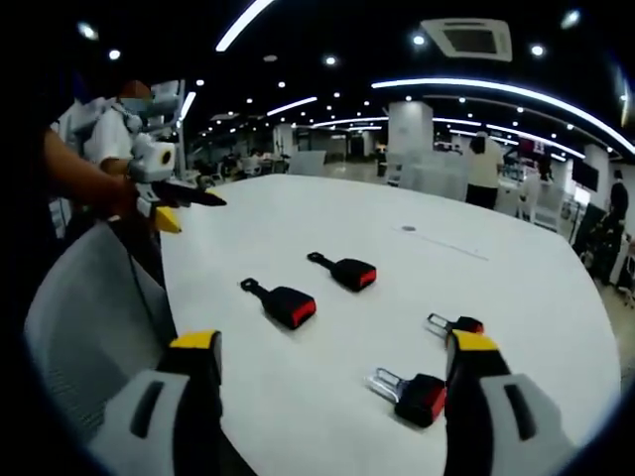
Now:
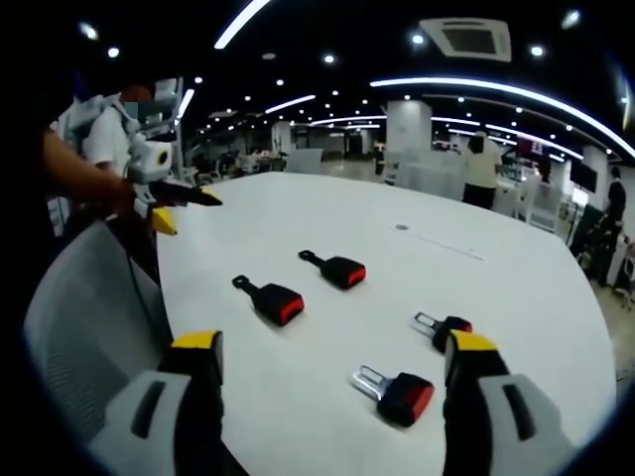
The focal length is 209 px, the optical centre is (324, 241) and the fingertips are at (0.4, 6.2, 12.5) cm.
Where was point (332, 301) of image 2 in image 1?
[344, 304]
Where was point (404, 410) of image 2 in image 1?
[422, 411]
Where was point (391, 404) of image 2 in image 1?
[408, 406]
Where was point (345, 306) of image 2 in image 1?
[357, 309]
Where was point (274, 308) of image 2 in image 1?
[285, 311]
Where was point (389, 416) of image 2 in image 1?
[406, 417]
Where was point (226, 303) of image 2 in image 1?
[235, 306]
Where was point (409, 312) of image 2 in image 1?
[422, 314]
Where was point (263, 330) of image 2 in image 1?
[274, 333]
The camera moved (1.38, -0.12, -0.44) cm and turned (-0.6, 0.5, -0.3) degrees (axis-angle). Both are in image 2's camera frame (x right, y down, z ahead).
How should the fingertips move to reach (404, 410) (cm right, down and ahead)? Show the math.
Same point in image 1: (422, 411)
Lens distortion: too large to triangulate
Depth by eye ≈ 13.2 cm
Right of the camera ≈ 7.2 cm
Down from the camera ≈ 15.2 cm
From the fingertips = (right, down, depth) - fingertips = (7.2, 15.2, 13.2) - (0.4, 6.2, 12.5) = (6.8, 9.0, 0.7) cm
Between the fingers? no
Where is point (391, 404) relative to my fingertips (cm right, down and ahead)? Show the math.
Same point in image 1: (408, 406)
Lens distortion: too large to triangulate
Depth by eye ≈ 14.1 cm
Right of the camera ≈ 6.1 cm
Down from the camera ≈ 15.0 cm
From the fingertips = (right, down, depth) - fingertips = (6.1, 15.0, 14.1) - (0.4, 6.2, 12.5) = (5.7, 8.8, 1.6) cm
Between the fingers? no
